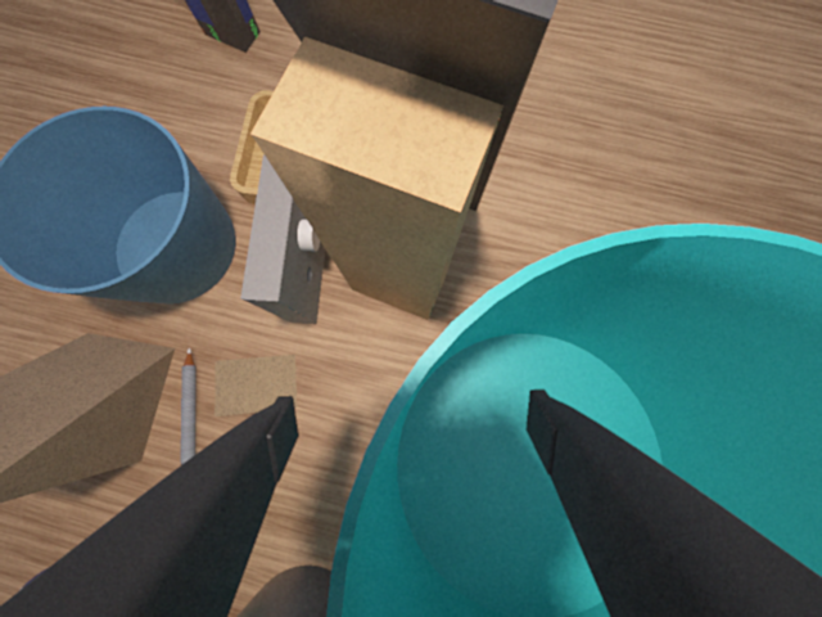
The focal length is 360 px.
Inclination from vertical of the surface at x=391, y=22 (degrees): 19°
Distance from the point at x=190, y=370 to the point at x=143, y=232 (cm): 13 cm
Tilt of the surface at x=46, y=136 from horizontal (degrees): 84°
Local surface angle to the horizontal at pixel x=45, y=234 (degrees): 82°
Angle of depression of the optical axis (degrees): 79°
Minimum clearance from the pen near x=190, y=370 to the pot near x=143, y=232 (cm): 4 cm
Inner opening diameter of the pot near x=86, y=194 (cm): 12 cm
